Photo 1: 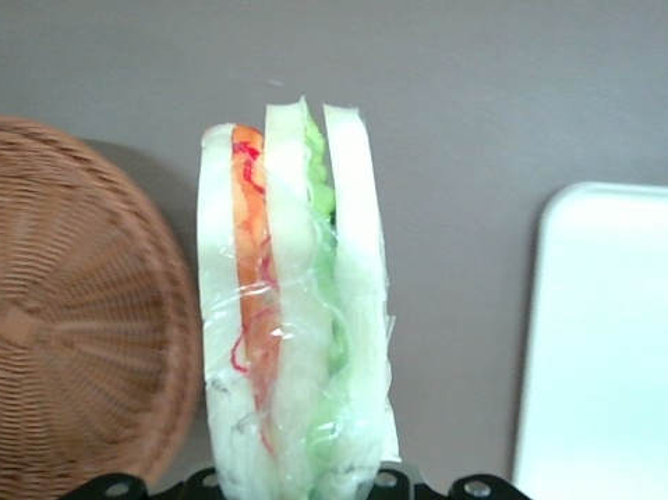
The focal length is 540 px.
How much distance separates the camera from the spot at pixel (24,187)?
Looks like 0.392 meters.
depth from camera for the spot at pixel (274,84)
The camera is 0.385 meters from the spot at pixel (274,84).
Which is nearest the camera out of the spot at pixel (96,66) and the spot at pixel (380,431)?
It's the spot at pixel (380,431).
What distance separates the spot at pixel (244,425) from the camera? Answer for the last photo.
Approximately 0.114 meters.
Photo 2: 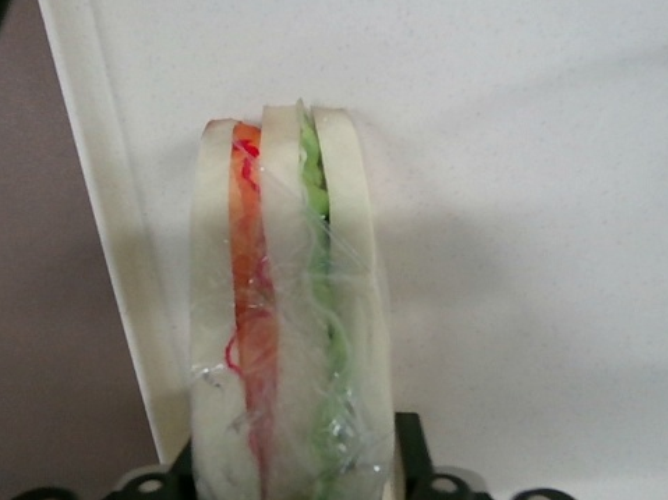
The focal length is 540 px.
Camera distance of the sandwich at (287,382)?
Depth: 0.122 meters.
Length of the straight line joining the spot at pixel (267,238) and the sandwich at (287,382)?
About 0.036 meters apart.
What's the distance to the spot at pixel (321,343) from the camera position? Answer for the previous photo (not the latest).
0.119 meters or so.
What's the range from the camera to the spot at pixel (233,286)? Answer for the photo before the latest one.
I'd say 0.127 meters.
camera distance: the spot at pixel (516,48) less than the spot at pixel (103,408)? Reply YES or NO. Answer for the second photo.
YES
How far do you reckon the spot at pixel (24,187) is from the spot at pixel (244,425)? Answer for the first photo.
Around 0.352 meters.
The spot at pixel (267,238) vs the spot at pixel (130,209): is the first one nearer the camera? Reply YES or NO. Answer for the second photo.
YES
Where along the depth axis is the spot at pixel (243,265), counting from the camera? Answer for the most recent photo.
It's roughly 0.134 meters from the lens.
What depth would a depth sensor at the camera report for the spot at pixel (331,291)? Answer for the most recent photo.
0.132 meters, roughly.
